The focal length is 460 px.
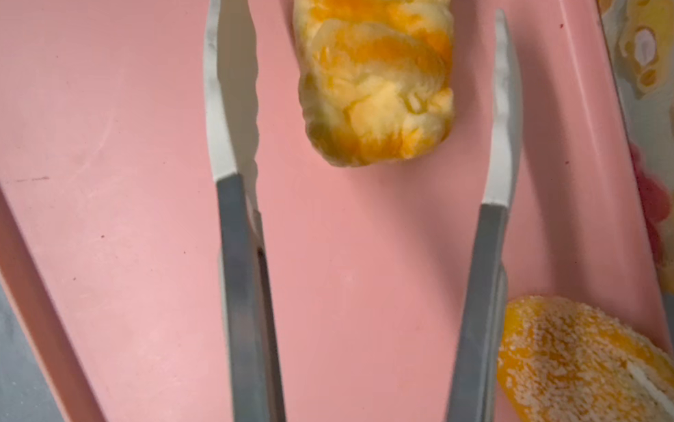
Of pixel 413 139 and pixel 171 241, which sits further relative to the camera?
pixel 171 241

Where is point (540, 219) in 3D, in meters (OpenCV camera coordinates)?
(0.096, 0.005, 0.213)

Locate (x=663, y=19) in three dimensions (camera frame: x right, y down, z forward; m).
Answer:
(0.124, -0.067, 0.178)

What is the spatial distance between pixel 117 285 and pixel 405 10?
0.161m

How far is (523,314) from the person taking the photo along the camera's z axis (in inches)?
7.56

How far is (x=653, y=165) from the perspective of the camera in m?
0.198

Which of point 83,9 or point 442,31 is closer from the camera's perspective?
point 442,31

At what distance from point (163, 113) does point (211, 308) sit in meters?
0.082

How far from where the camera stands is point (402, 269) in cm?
21.2

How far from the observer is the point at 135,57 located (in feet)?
0.677

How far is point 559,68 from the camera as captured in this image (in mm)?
211

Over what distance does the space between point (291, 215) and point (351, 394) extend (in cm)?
8.4

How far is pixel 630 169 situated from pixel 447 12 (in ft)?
0.366

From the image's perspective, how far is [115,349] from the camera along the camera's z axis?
21.1 centimetres

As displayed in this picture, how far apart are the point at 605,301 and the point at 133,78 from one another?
0.236 meters

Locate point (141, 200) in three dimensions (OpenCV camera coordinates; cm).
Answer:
(-8.5, -0.3, 20.9)

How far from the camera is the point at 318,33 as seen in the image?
16.5 centimetres

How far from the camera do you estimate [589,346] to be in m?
0.177

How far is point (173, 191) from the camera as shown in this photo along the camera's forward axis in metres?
0.209

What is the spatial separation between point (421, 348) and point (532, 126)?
108mm
